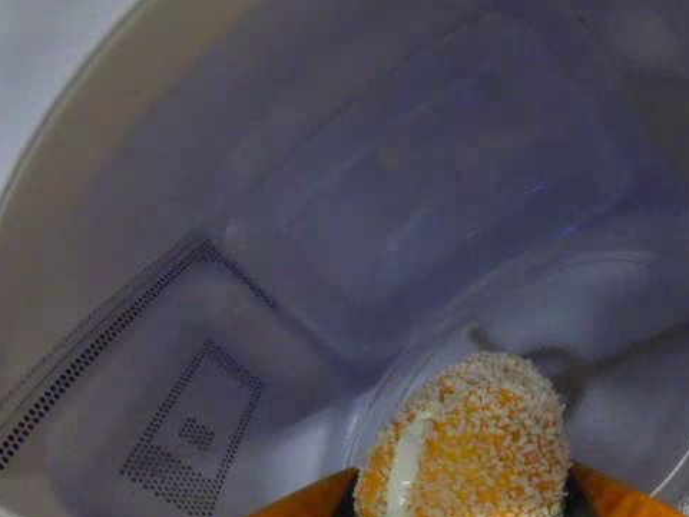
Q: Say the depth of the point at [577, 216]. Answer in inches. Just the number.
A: 10.6
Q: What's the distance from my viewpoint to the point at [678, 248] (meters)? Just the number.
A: 0.188
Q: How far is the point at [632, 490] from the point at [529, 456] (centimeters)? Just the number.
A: 3.4
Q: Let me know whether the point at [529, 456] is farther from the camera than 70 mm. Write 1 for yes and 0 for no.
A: 1
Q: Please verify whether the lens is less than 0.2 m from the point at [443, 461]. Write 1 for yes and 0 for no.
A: 1
